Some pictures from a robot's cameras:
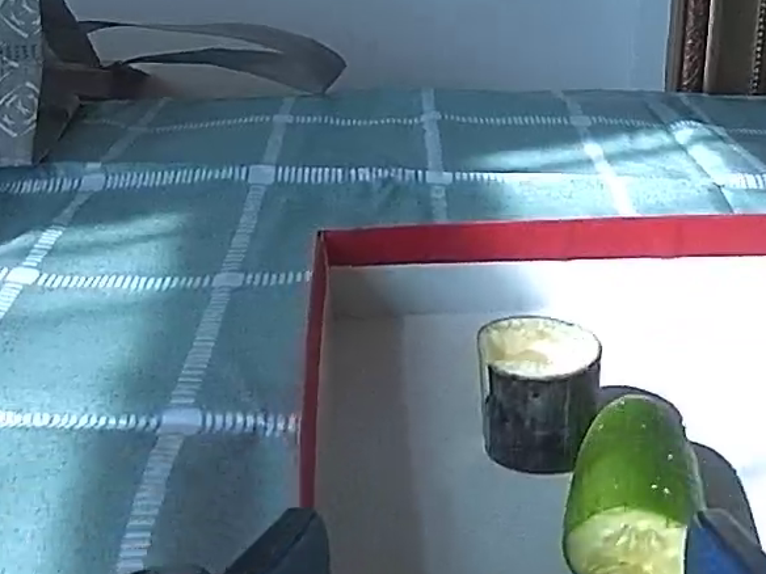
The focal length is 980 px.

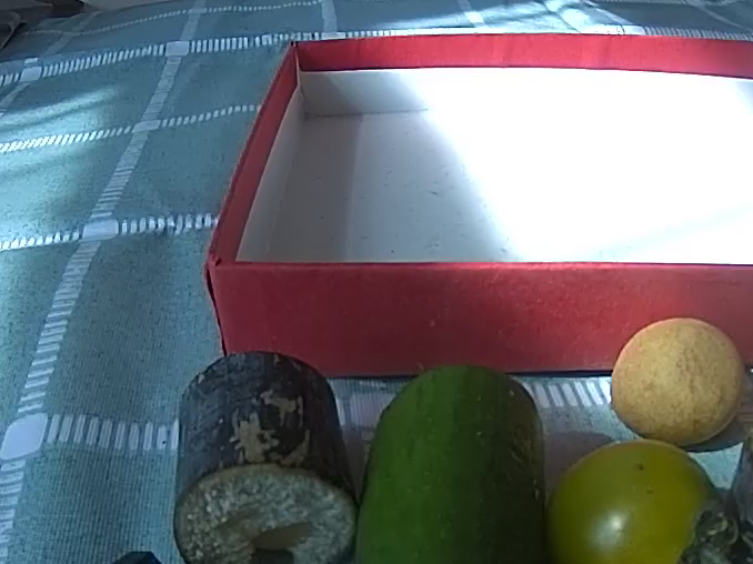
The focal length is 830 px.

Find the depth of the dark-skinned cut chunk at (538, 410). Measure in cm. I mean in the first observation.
26.7 centimeters
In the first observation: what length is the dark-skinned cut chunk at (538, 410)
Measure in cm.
4.6 centimeters
